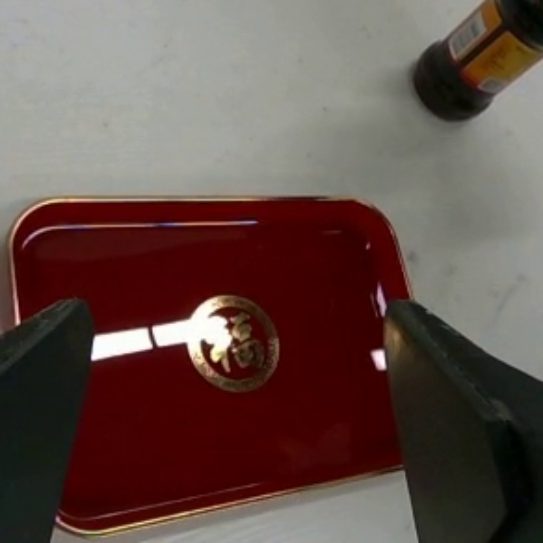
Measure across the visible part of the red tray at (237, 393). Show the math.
True size: about 16.6 cm
Edges: (192, 202), (252, 501)
Apparent size = sqrt((252 - 192)^2 + (501 - 202)^2) = 305 px
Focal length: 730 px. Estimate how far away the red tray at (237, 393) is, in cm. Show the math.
Distance from the camera = focal length * true size / apparent size = 730 * 16.6 / 305 = 39.7 cm
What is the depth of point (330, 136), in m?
0.501
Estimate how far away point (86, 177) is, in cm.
40.9
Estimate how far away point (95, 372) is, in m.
0.366
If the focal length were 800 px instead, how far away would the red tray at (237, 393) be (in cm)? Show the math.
Distance from the camera = focal length * true size / apparent size = 800 * 16.6 / 305 = 43.5 cm
